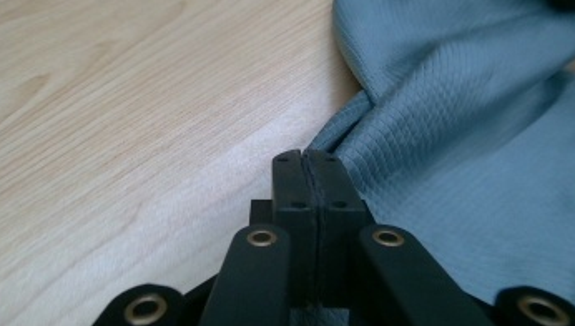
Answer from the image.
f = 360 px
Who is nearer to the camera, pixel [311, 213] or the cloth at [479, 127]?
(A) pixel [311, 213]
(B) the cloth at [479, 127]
(A)

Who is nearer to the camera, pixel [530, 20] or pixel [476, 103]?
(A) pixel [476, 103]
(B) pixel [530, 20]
(A)

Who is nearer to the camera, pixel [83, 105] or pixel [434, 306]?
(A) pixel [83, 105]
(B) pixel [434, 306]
(B)

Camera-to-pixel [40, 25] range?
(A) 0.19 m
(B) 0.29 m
(A)

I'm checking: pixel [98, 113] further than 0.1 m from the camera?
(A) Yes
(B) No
(A)

